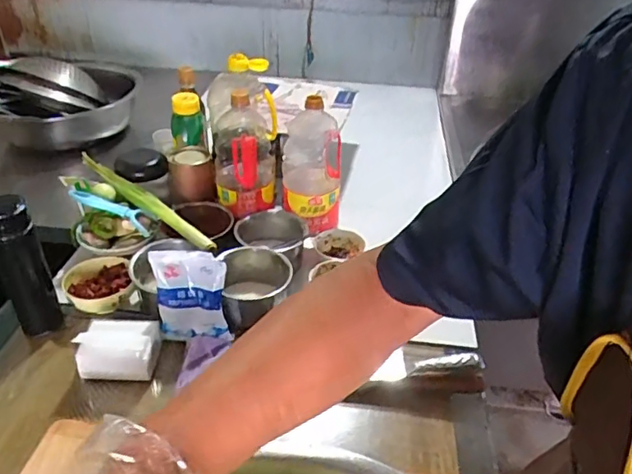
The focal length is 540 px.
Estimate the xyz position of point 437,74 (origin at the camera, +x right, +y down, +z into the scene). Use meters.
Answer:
(0.380, -0.508, 1.691)

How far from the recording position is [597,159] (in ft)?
0.885

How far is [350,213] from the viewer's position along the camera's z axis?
1729 millimetres

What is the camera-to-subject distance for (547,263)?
1.022 feet

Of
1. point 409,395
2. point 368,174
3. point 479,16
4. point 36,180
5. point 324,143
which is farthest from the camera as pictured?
point 368,174

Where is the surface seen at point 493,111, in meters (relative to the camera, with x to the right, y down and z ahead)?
(0.545, -0.384, 1.662)

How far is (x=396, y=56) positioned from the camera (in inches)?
64.20

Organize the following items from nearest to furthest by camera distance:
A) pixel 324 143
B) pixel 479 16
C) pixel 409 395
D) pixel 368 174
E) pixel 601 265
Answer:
pixel 601 265
pixel 409 395
pixel 324 143
pixel 479 16
pixel 368 174

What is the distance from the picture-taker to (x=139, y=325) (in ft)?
2.646

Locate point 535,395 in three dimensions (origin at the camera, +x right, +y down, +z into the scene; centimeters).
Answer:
(62.9, 45.5, 155.3)

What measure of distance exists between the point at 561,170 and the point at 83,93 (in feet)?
3.959

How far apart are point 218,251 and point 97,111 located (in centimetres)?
57.2

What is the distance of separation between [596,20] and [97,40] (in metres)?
1.442

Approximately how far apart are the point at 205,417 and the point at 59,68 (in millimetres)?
1193

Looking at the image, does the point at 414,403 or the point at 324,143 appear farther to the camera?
the point at 324,143

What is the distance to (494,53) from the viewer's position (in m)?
1.576

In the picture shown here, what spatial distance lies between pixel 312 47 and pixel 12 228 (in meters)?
1.160

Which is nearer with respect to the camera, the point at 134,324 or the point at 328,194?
the point at 134,324

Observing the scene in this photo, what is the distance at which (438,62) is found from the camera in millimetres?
1696

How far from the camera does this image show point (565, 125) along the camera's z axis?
0.283m

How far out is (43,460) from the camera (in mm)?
639

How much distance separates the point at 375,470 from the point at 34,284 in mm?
628

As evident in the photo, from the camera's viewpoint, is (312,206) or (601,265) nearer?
(601,265)
